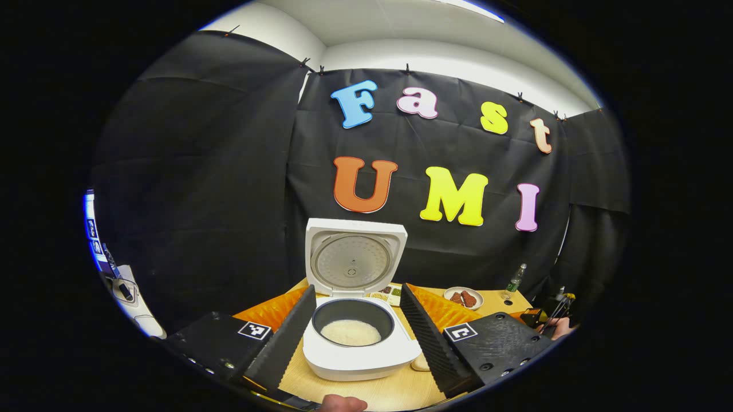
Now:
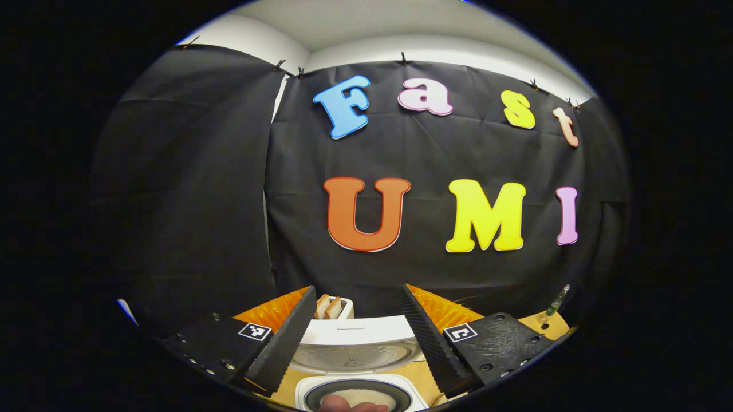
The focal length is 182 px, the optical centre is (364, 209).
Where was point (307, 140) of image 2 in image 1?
[323, 127]
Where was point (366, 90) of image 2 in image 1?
[373, 93]
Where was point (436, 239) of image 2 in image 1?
[413, 208]
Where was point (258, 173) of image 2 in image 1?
[283, 149]
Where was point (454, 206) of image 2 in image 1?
[428, 185]
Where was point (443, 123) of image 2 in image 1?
[428, 124]
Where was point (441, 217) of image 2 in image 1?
[418, 192]
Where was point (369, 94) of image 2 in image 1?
[375, 96]
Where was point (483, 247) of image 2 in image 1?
[449, 219]
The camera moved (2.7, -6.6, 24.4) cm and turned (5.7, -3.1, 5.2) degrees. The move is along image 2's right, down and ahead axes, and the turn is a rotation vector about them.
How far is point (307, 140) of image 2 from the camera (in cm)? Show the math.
In image 1: (323, 127)
Lens distortion: too large to triangulate
Depth by eye: about 69.4 cm
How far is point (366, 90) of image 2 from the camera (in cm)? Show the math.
In image 1: (373, 93)
Lens distortion: too large to triangulate
Depth by eye: about 65.3 cm
